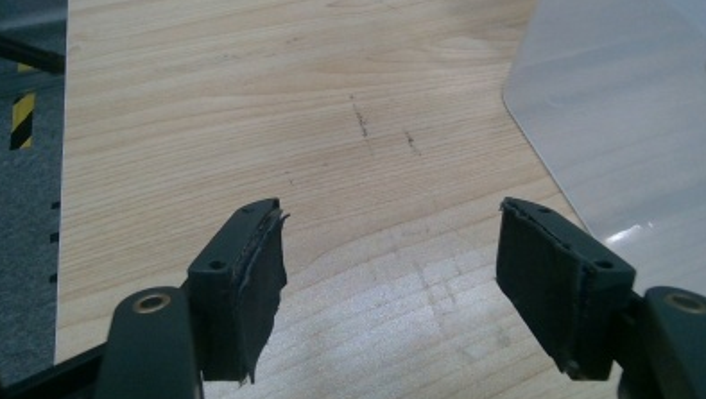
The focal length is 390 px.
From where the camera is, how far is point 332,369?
0.15m

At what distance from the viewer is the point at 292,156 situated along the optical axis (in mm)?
196

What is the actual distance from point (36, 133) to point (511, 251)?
47.18 inches

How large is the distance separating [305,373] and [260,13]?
0.713ft

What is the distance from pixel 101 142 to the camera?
0.658ft

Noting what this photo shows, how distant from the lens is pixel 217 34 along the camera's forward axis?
0.24 metres

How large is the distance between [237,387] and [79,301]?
0.254 feet

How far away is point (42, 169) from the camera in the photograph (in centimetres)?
90.1

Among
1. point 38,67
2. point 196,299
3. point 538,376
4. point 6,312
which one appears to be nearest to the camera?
point 196,299

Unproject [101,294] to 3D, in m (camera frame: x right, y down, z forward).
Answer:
(-0.106, 0.040, 0.161)

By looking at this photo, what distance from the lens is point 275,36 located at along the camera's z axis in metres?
0.24

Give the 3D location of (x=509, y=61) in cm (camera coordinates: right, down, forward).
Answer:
(9.2, -8.1, 22.8)

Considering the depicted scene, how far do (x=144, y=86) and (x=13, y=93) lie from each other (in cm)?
113.3

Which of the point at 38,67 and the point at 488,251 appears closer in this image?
the point at 488,251

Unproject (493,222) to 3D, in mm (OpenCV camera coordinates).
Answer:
(64, 11, 177)

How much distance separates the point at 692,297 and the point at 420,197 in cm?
12.3

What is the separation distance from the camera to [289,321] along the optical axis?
6.15 inches

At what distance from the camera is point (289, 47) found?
0.23m

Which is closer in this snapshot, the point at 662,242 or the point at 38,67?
the point at 662,242

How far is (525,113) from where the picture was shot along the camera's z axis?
0.644 feet

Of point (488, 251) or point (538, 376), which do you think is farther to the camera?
point (488, 251)

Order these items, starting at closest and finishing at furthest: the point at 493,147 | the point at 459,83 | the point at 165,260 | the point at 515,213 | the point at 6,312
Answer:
the point at 515,213, the point at 165,260, the point at 493,147, the point at 459,83, the point at 6,312

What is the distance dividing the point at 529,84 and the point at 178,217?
179mm
